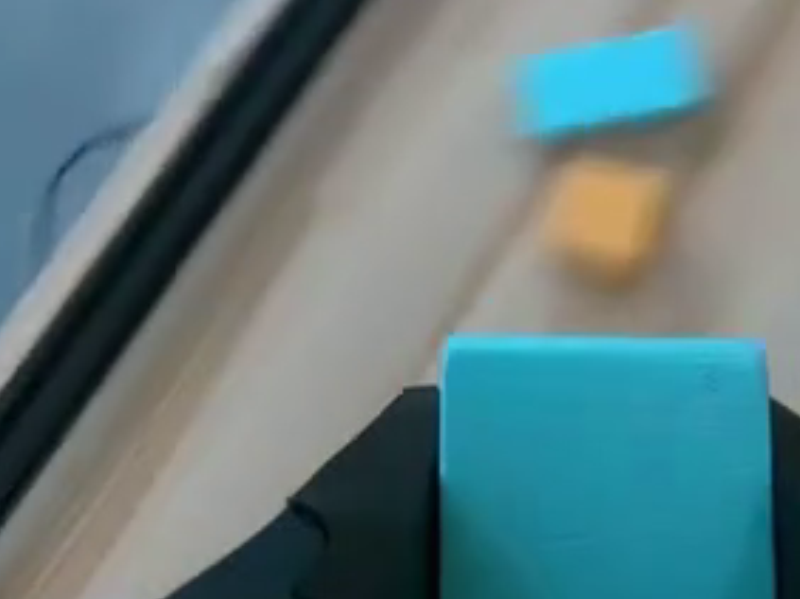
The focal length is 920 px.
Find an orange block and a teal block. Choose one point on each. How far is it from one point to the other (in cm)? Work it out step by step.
Orange block: pixel (602, 214), depth ≈ 29.3 cm
Teal block: pixel (611, 80), depth ≈ 31.7 cm
Gap across the image ≈ 4.8 cm
Depth gap = 31.7 − 29.3 = 2.4 cm
Straight-line distance = √(gap across the image² + depth gap²) = √(4.8² + 2.4²) = 5.4 cm
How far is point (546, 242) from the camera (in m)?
0.323
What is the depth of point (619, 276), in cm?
30.8
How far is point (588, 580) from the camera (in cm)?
8.0
